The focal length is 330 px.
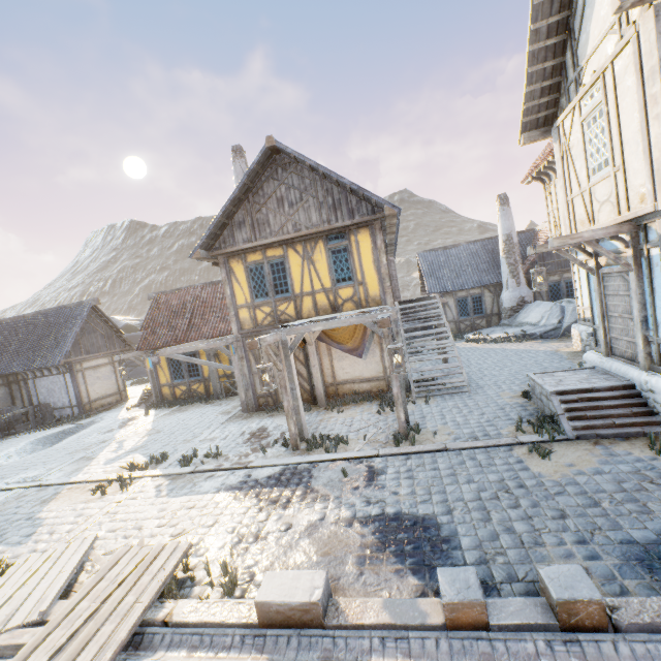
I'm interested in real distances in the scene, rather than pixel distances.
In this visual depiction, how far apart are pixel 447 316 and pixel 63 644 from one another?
838 inches

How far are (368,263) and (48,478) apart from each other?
1146 centimetres

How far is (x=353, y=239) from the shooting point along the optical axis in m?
11.1

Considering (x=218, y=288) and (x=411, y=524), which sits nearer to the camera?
(x=411, y=524)

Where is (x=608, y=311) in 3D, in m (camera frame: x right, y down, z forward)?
(6.53, -0.45, 7.75)

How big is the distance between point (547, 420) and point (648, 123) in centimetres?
566

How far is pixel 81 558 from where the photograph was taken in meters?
5.26

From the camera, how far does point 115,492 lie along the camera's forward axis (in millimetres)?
7781

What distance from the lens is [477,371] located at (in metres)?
12.5

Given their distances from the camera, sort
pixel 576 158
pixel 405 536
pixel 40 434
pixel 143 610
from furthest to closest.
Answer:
pixel 40 434
pixel 576 158
pixel 405 536
pixel 143 610

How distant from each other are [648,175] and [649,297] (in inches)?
90.5

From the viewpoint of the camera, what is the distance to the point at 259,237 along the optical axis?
11367mm

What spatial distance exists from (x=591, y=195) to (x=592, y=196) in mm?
41

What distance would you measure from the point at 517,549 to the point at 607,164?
7.37 m

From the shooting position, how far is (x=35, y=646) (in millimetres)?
3658

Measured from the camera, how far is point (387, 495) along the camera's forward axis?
574 centimetres

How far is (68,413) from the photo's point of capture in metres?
17.3

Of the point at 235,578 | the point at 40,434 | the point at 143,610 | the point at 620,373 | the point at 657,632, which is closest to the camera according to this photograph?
the point at 657,632

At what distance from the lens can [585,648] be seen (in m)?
2.91

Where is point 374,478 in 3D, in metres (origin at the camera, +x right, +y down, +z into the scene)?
(0.84, 2.85, 6.35)

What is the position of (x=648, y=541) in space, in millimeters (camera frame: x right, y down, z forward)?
(3757, 2499, 3910)

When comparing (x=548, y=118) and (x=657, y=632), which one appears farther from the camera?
(x=548, y=118)
